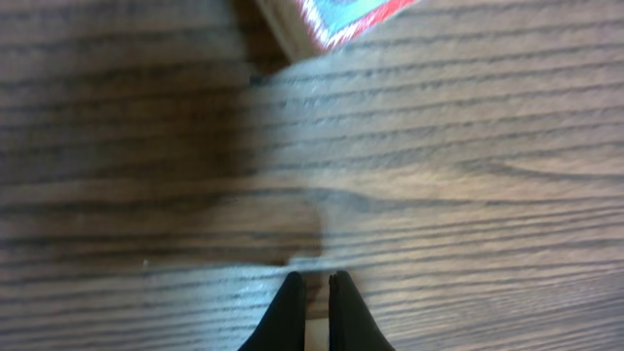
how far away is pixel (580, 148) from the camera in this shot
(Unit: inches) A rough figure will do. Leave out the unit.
5
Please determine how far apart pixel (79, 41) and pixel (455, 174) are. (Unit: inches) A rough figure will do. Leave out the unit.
5
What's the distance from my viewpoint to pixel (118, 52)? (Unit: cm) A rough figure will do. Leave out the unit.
8
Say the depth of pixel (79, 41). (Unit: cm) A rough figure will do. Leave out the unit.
7
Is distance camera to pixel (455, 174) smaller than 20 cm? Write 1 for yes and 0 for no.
1
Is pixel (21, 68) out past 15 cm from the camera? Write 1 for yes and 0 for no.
0
